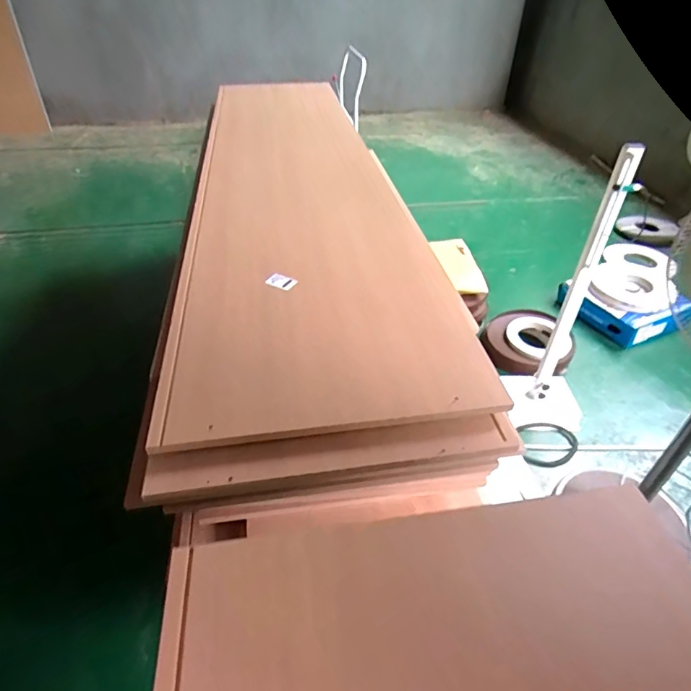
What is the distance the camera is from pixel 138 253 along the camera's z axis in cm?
241.2

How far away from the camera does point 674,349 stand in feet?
7.352

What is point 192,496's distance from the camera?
67.9 cm

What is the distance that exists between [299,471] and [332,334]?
29.8 cm

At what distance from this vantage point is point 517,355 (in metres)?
2.154

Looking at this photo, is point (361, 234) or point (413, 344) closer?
point (413, 344)

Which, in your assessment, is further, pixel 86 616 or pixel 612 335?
pixel 612 335

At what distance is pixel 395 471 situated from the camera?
0.739 meters

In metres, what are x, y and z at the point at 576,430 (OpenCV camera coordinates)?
(0.928, 0.341, 1.868)

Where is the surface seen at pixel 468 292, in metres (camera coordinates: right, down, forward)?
(0.588, -0.255, 2.233)

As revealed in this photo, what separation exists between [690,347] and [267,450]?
7.623ft

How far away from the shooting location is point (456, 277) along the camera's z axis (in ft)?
7.311

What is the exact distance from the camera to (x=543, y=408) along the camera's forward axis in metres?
1.915

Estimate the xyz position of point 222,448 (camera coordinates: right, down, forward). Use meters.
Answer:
(-0.181, 0.151, 0.683)

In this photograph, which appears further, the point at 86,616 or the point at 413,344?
the point at 86,616

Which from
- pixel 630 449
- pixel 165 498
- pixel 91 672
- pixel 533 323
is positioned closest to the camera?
pixel 165 498

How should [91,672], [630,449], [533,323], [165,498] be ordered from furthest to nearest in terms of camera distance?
[533,323] → [630,449] → [91,672] → [165,498]

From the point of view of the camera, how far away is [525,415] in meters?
1.930

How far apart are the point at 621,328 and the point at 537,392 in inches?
30.80

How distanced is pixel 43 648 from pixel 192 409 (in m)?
1.122

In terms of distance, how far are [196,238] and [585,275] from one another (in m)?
1.305

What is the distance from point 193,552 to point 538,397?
1.701 metres

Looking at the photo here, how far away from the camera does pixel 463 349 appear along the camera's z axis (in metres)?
0.962
